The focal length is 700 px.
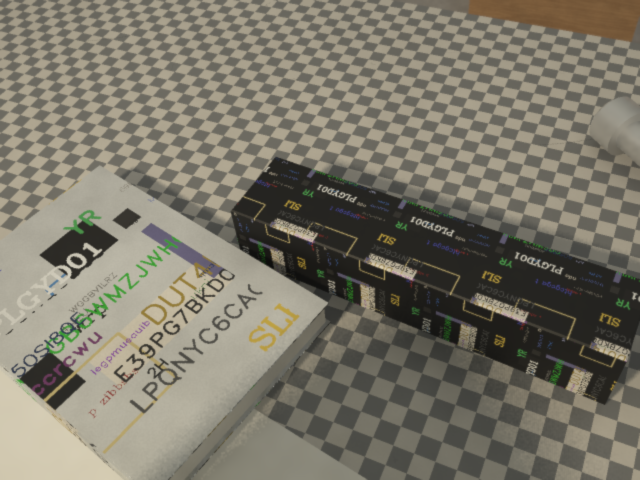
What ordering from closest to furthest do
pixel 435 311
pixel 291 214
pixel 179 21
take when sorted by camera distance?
1. pixel 435 311
2. pixel 291 214
3. pixel 179 21

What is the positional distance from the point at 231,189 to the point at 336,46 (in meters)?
0.159

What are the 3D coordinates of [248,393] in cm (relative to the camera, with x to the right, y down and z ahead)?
(-3.3, 7.2, 32.7)

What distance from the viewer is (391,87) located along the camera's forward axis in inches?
19.16

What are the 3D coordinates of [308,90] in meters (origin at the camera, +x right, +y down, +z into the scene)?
(-0.008, -0.105, 0.491)

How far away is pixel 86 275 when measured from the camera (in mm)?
372

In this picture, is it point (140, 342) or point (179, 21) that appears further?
point (179, 21)

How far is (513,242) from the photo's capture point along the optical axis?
0.339m

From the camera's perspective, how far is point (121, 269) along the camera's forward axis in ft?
1.225

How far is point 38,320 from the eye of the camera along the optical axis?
1.167 ft

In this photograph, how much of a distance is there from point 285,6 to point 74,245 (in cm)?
28.1

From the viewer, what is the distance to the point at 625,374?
33.4cm

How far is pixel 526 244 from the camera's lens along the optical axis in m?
0.337

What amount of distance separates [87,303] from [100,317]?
0.013m

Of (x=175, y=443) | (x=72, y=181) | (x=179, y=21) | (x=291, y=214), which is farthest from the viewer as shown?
(x=179, y=21)

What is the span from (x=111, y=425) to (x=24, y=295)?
0.097 metres

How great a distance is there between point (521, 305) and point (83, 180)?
0.263 metres

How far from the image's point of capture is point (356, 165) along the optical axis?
439mm

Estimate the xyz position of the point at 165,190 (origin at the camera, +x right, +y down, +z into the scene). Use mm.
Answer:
(-96, -31, 437)

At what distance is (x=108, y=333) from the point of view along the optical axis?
34.7cm

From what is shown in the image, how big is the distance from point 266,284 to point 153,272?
62 mm
